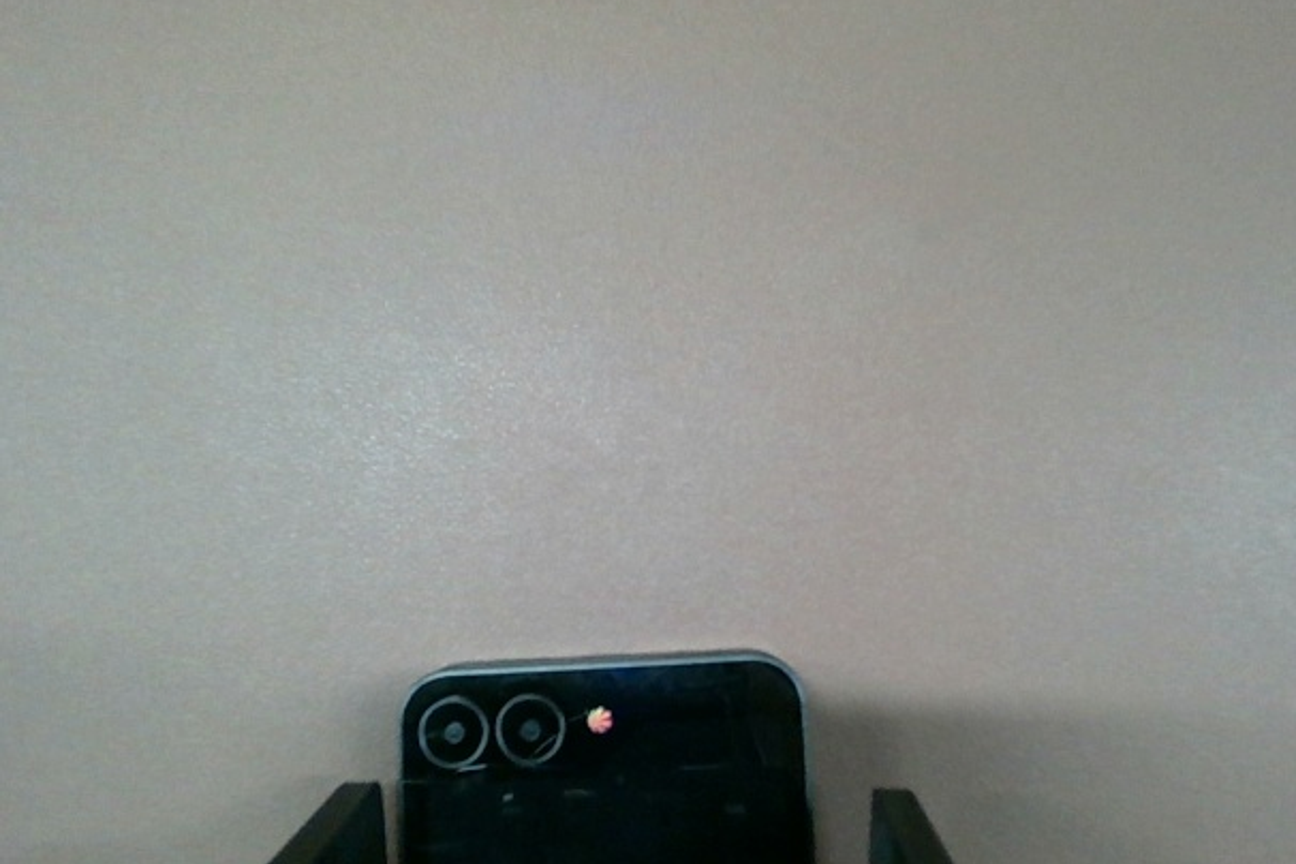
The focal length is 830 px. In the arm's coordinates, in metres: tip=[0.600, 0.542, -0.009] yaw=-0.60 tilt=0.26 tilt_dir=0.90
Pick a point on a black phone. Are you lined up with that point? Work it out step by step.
Black phone: pixel (606, 813)
Going straight down, the gripper lands at: (635, 809)
Gap right in the image ≈ -0.004 m
Gap up in the image ≈ 0.002 m
Image right, in the arm's axes = (cos(yaw), sin(yaw)) = (cos(-0.60), sin(-0.60)) = (0.825, -0.565)
Image up, in the arm's axes = (-sin(yaw), cos(yaw)) = (0.565, 0.825)
Move = gap right × image right + gap up × image up = -0.004 × (0.825, -0.565) + 0.002 × (0.565, 0.825) = (-0.002, 0.004) m
Goal = tip + move = (0.600, 0.542) + (-0.002, 0.004) = (0.598, 0.546) m
Length of the move = √((-0.002)² + 0.004²) = 0.004 m
Lined up (within 0.02 m)? 0.004 < 0.02, so yes
